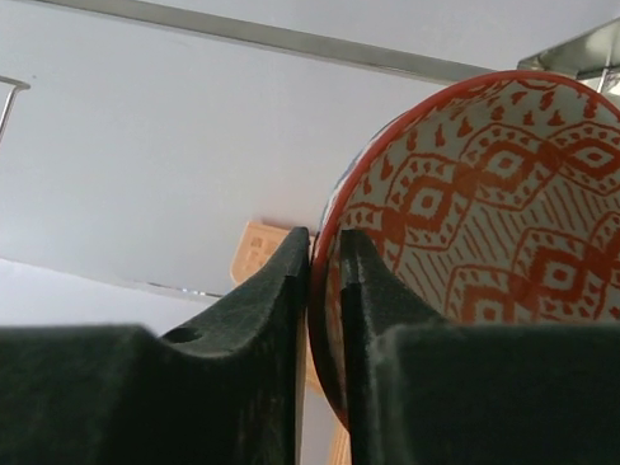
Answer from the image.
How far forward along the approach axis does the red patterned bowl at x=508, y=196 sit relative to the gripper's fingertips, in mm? 20 millimetres
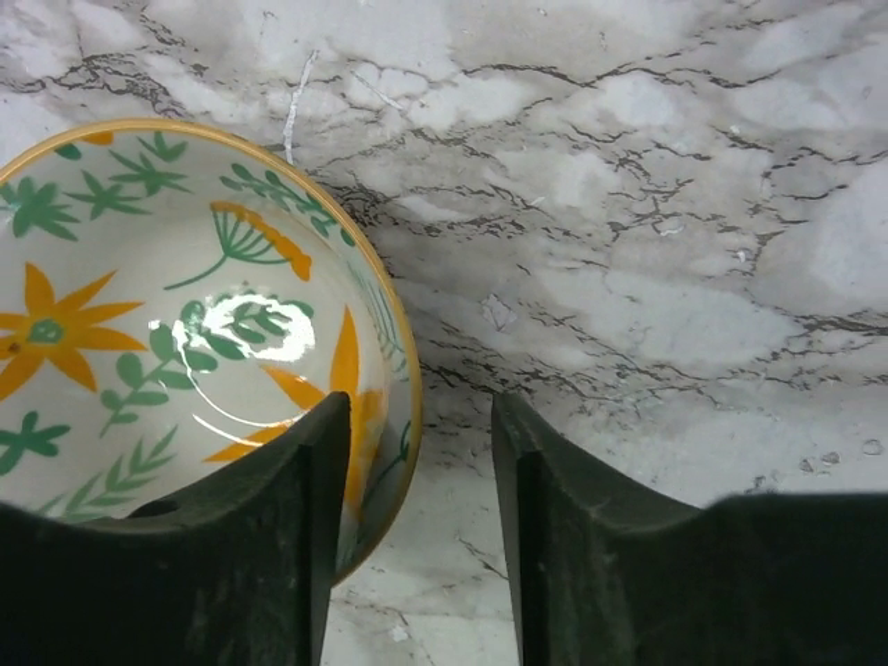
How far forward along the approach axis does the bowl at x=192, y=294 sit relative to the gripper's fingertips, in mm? 38 millimetres
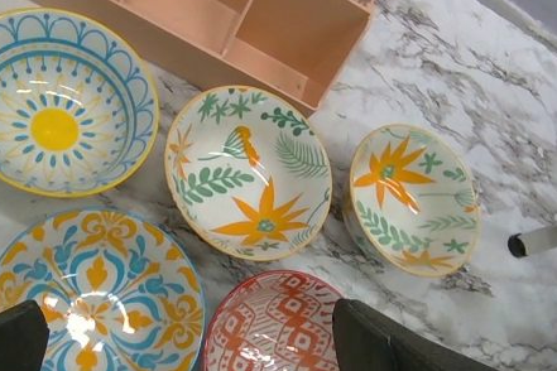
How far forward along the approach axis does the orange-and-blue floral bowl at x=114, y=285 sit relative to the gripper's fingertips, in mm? 109 millimetres
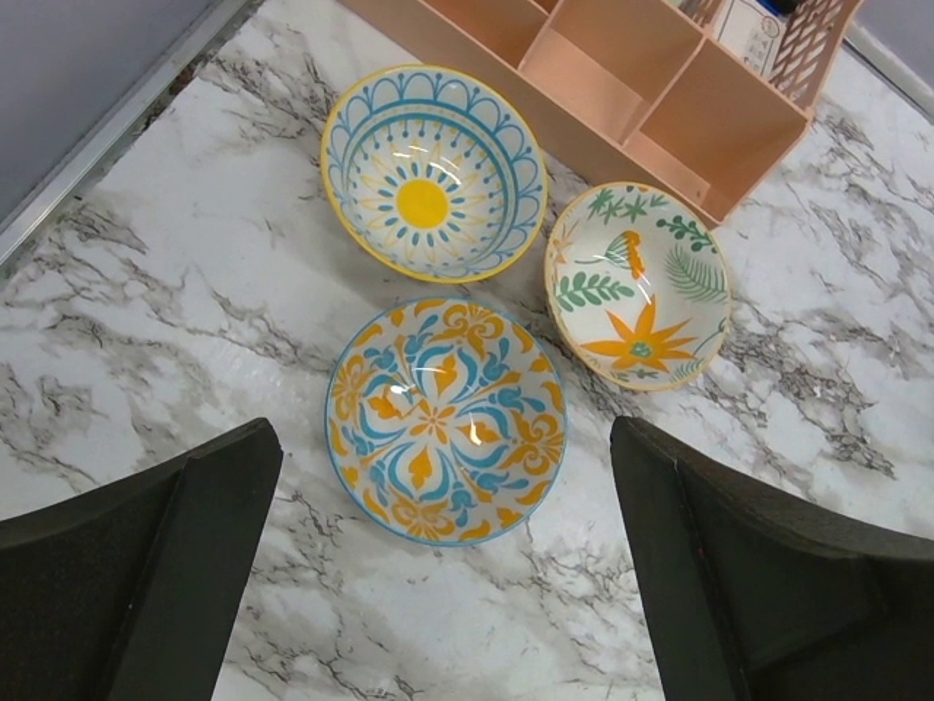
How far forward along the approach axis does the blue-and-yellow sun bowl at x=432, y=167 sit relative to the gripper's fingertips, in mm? 227 millimetres
